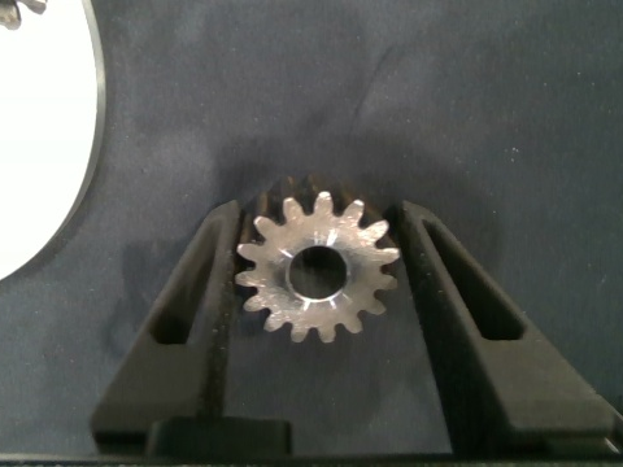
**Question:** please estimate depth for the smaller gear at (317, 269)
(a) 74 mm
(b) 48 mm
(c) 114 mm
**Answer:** c

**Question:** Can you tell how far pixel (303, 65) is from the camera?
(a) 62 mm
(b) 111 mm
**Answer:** b

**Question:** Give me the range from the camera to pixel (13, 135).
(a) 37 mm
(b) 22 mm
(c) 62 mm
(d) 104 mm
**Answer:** d

